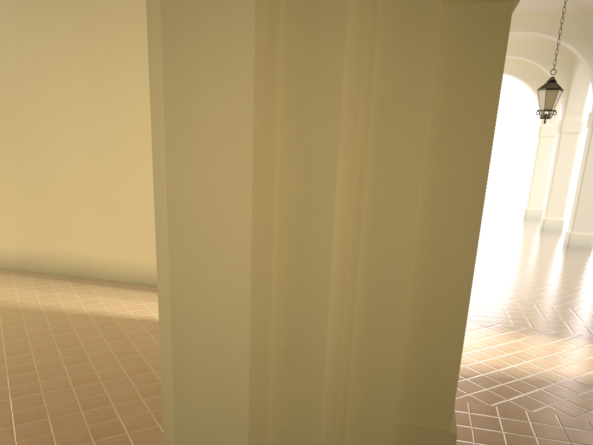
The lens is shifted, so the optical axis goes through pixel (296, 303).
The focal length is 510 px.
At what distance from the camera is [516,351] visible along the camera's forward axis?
7145 millimetres

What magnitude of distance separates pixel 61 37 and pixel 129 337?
18.5 ft

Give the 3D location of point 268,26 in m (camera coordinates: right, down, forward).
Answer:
(-0.10, -1.02, 1.86)

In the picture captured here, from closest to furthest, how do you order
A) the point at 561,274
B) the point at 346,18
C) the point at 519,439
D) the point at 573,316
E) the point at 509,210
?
the point at 346,18, the point at 519,439, the point at 573,316, the point at 561,274, the point at 509,210

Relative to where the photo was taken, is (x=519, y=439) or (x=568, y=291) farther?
(x=568, y=291)

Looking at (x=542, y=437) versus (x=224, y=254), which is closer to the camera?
(x=224, y=254)

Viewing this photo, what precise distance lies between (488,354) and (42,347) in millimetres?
5946

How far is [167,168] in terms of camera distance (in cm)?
194

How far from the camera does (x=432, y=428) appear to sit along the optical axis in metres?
4.23

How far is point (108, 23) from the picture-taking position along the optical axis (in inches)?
335

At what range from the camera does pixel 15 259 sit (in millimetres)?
10296

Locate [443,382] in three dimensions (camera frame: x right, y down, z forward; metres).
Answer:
(1.19, 0.64, 4.10)

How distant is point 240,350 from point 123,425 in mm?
3273

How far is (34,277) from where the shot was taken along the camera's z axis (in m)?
9.87

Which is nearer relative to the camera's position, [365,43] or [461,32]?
[365,43]

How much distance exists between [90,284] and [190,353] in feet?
26.9

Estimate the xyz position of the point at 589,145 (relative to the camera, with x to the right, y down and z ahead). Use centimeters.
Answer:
(876, -471, 1514)

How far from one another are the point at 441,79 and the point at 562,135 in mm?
17967

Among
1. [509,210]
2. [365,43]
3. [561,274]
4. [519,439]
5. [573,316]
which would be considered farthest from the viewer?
[509,210]

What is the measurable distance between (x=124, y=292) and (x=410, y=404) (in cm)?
646

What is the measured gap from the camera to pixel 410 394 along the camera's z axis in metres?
4.20

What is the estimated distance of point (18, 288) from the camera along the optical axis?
9077 millimetres

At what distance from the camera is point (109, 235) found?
31.5 ft
